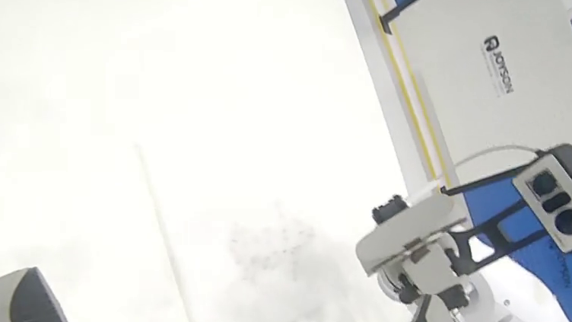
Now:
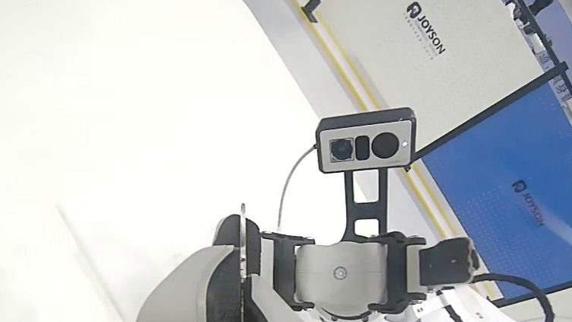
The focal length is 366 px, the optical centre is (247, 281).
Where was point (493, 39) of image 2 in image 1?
[564, 90]
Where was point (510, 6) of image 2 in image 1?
out of view
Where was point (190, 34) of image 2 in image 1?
[287, 11]
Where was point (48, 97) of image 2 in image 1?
[147, 36]
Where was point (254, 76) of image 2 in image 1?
[337, 68]
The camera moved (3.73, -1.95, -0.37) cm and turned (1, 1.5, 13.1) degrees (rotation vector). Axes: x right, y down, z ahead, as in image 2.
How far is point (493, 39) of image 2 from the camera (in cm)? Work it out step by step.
Match in image 1: (564, 90)
Lens distortion: too large to triangulate
Estimated depth ≈ 224.9 cm
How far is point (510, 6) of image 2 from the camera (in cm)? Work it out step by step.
Match in image 1: out of view, so can't triangulate
Estimated depth ≈ 212.6 cm
